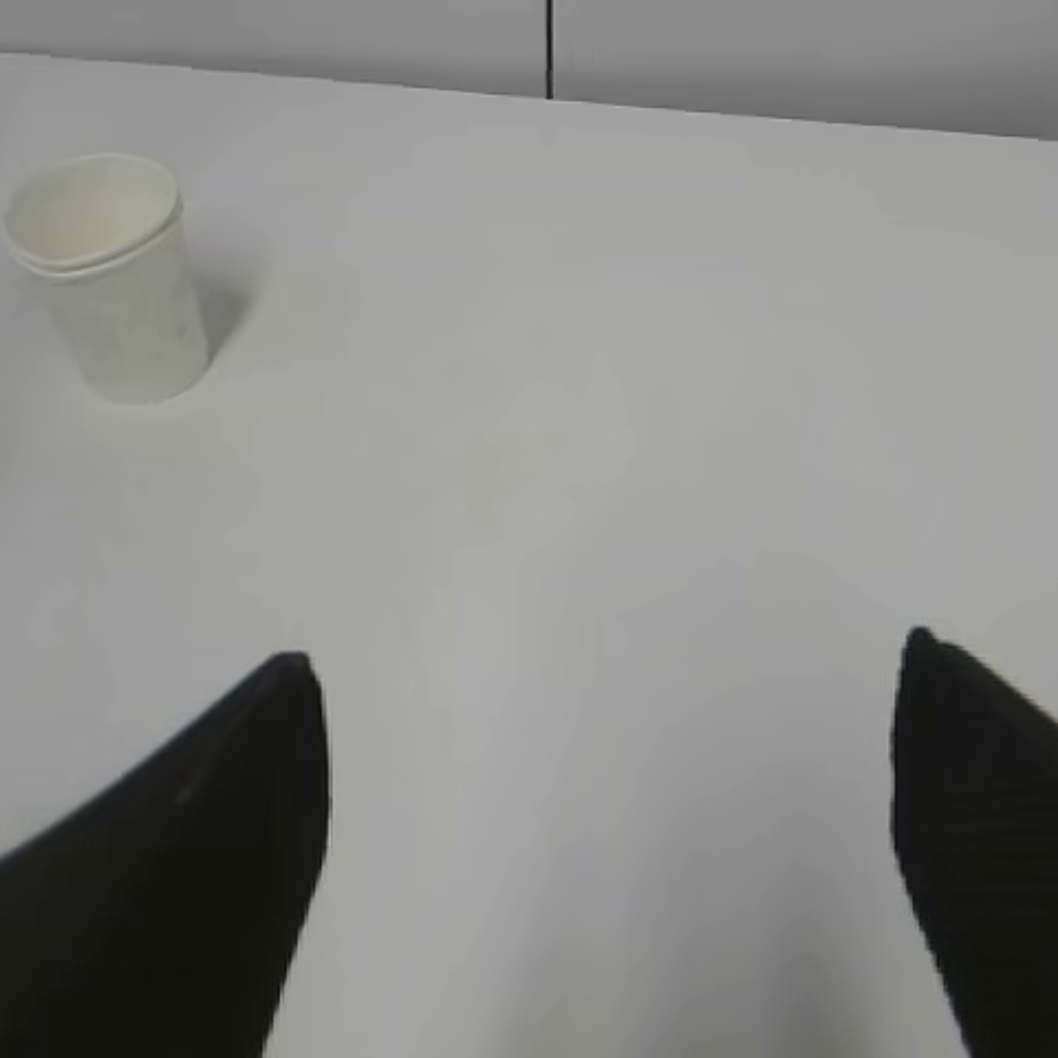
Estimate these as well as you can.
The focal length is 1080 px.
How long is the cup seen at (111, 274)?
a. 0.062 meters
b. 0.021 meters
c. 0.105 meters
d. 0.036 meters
c
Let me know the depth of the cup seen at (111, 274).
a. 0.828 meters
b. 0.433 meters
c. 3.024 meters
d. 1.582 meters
b
